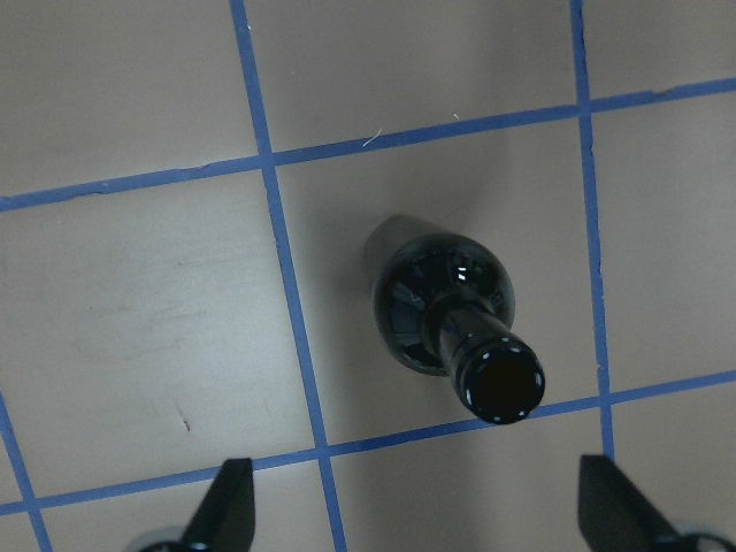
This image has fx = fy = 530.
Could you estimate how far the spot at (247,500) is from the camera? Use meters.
0.140 meters.
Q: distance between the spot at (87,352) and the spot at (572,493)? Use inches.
16.5 inches.
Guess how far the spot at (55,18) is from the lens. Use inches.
14.3 inches.
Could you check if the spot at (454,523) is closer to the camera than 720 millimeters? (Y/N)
Y.
